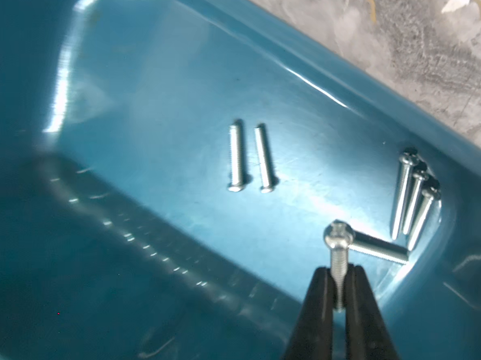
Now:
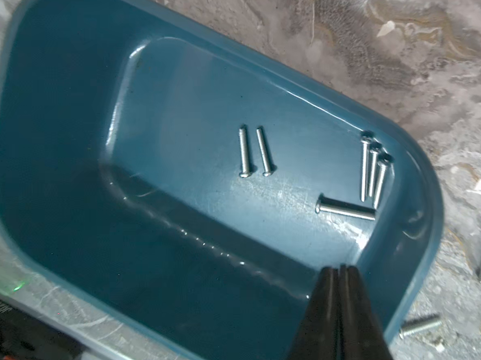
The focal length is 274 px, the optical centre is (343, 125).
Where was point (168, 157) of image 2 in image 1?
[133, 151]
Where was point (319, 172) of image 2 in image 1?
[337, 194]
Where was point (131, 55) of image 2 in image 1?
[83, 5]
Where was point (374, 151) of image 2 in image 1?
[419, 176]
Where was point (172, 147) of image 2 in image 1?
[138, 139]
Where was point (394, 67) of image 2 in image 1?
[460, 60]
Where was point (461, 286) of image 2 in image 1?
out of view
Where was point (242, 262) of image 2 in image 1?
[224, 296]
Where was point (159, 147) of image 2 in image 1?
[120, 137]
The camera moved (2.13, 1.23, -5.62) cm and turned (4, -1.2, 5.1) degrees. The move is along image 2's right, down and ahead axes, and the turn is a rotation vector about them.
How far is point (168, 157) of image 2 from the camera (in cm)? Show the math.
Match in image 1: (133, 151)
Lens distortion: small
Corrected for the turn = (133, 151) rotated by (-4, 1.2, -5.1) degrees = (144, 188)
Shift in y = 188 − 157 = 31 px
Pixels from centre = 188 − 125 = 63 px
Depth = (focal length × move down − pixels from centre × move ahead) / shift = (274 × 1.23 − 63 × (-5.62)) / 31 = (337.02 − (-354.06)) / 31 = 691.08 / 31 = 22.3 cm
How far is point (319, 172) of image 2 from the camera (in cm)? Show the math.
Match in image 1: (337, 194)
Lens distortion: small
Corrected for the turn = (337, 194) rotated by (-4, 1.2, -5.1) degrees = (350, 215)
Shift in y = 215 − 172 = 43 px
Pixels from centre = 215 − 125 = 90 px
Depth = (focal length × move down − pixels from centre × move ahead) / shift = (274 × 1.23 − 90 × (-5.62)) / 43 = (337.02 − (-505.8)) / 43 = 842.82 / 43 = 19.6 cm
